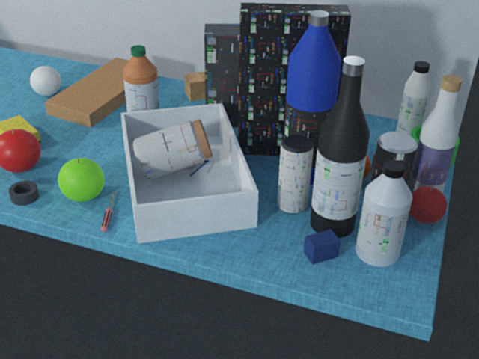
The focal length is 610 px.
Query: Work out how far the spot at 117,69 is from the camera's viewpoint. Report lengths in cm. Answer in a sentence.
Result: The spot at 117,69 has a depth from the camera of 143.6 cm.
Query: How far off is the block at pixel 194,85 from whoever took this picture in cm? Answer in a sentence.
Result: Relative to the camera, the block at pixel 194,85 sits at a depth of 136.1 cm.
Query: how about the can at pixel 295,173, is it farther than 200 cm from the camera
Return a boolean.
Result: false
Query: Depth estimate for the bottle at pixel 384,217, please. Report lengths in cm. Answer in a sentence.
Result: The bottle at pixel 384,217 lies at roughly 89.9 cm from the camera.
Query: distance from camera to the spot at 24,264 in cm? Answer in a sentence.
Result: Measured from the camera, the spot at 24,264 is 185.4 cm away.
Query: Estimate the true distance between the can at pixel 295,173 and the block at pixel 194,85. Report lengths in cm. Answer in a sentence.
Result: distance from the can at pixel 295,173 to the block at pixel 194,85 is roughly 45.2 cm
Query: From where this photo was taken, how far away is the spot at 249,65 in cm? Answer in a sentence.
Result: The camera is separated from the spot at 249,65 by 109.2 cm.
